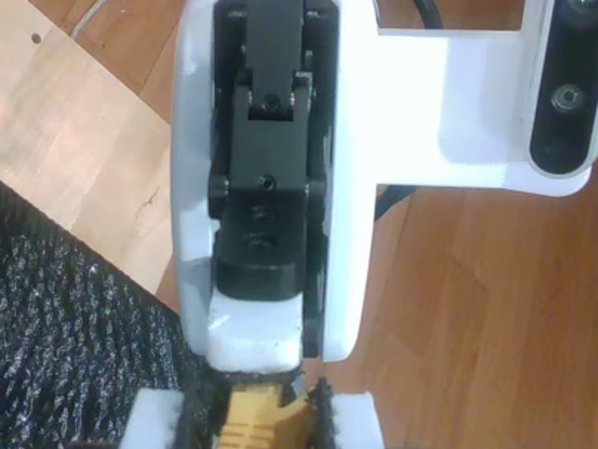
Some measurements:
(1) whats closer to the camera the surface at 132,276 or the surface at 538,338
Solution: surface at 132,276
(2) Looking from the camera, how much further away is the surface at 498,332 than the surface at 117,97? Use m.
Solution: 1.88
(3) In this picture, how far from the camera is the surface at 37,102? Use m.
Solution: 0.64
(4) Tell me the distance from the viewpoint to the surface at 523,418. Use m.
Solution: 2.61
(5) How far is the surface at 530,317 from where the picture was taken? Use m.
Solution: 2.72
